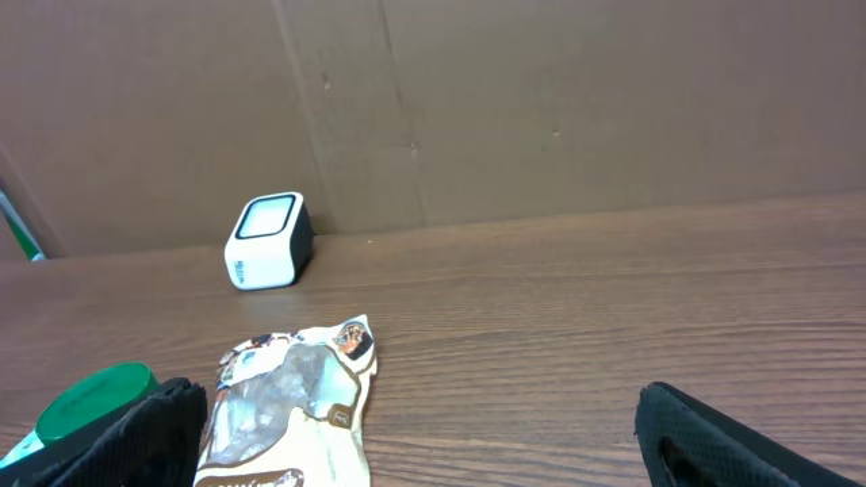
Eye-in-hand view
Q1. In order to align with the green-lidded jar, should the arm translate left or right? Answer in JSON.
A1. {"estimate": "left"}

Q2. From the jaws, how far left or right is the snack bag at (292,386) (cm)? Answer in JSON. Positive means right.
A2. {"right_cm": -10.9}

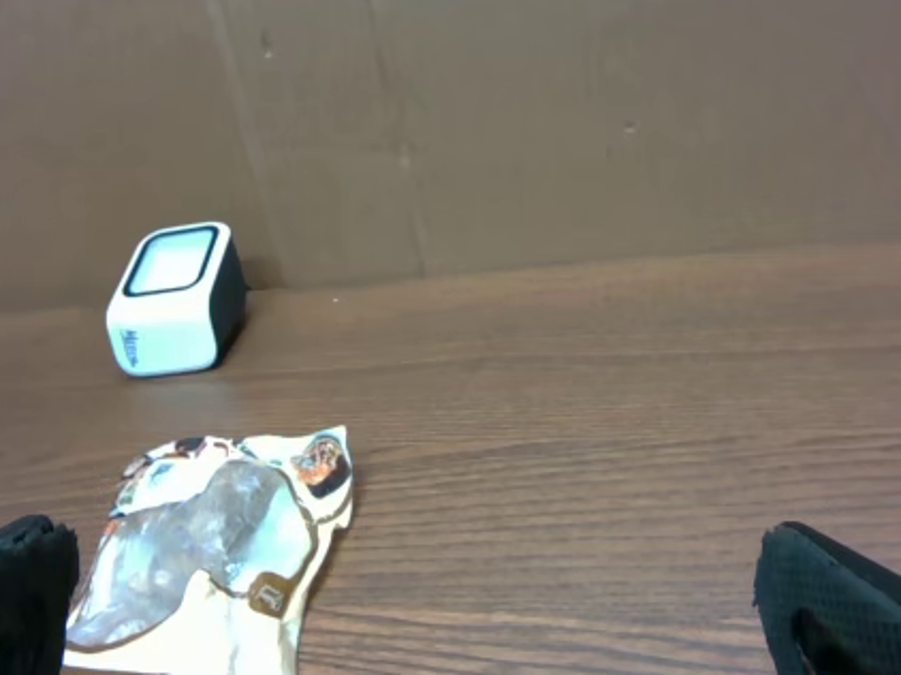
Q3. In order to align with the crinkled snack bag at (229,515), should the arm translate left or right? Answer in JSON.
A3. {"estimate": "left"}

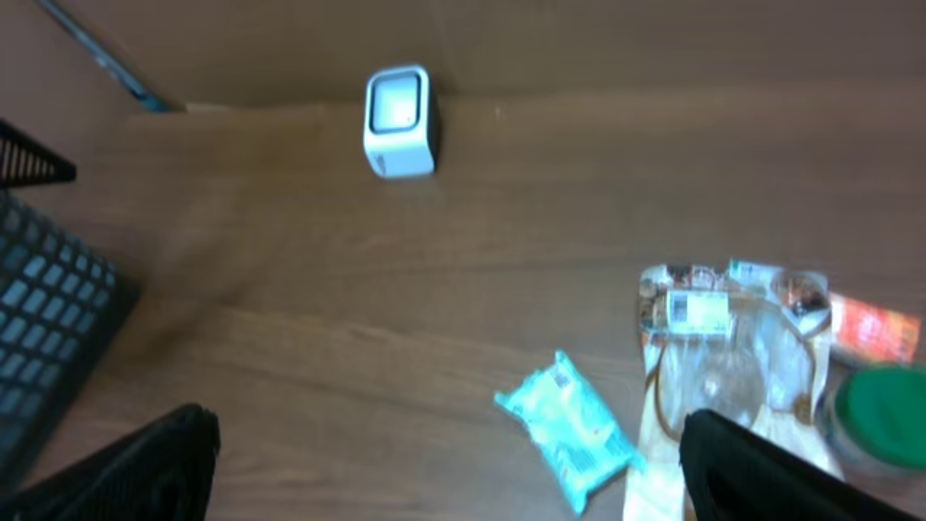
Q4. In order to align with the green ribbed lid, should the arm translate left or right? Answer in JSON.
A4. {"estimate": "right"}

